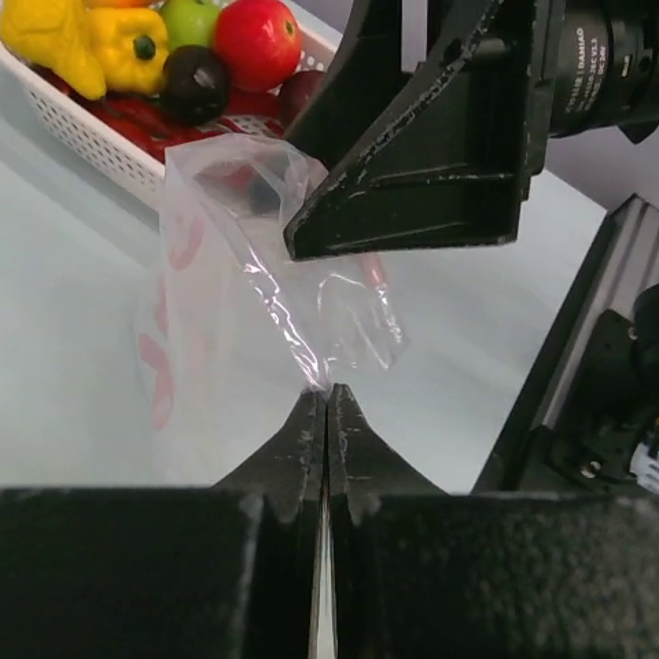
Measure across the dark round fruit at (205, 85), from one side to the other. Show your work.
Real size ≈ 5.6 cm
Edges: (165, 85), (229, 85)
Size in the image = 229 - 165 = 64 px
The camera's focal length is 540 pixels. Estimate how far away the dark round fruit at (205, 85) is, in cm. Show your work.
Distance from the camera = focal length · real size / size in the image = 540 · 5.6 / 64 = 47.2 cm
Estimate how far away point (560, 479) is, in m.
0.45
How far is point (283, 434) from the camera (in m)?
0.10
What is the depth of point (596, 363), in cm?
50.4
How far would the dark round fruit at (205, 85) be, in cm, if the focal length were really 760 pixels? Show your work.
Distance from the camera = focal length · real size / size in the image = 760 · 5.6 / 64 = 66.5 cm
